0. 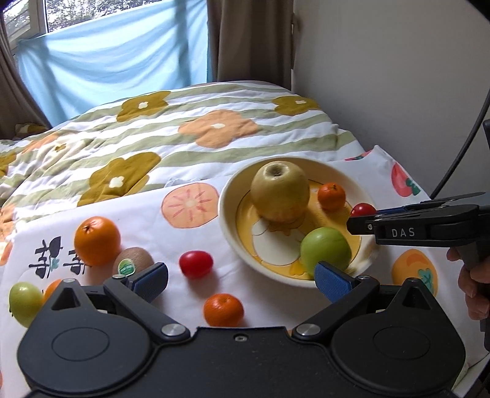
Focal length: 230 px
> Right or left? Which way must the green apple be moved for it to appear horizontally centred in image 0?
left
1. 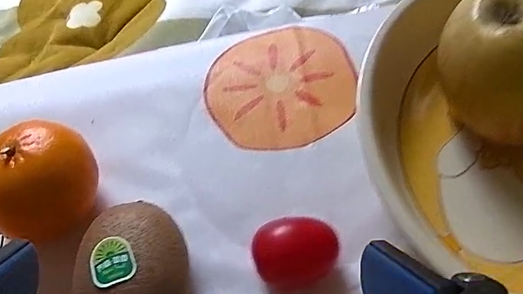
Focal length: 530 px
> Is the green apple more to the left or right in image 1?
right
